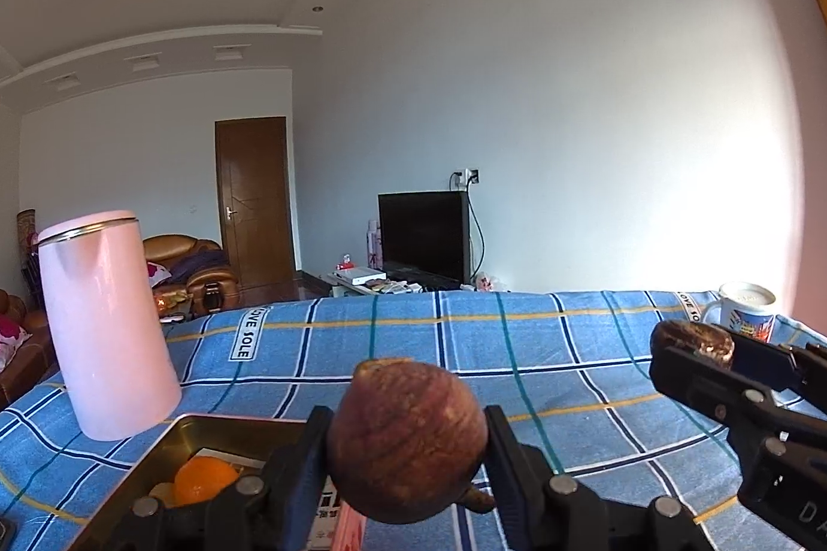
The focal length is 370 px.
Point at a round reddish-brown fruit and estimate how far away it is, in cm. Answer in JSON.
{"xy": [408, 429], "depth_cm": 8.6}
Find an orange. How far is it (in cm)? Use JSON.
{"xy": [202, 478], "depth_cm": 17.6}
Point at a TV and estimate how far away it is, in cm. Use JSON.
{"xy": [424, 229], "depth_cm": 184.1}
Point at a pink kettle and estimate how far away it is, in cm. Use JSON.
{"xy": [122, 383], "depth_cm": 26.8}
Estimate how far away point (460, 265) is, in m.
1.68
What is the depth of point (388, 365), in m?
0.10
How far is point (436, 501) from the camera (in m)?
0.09
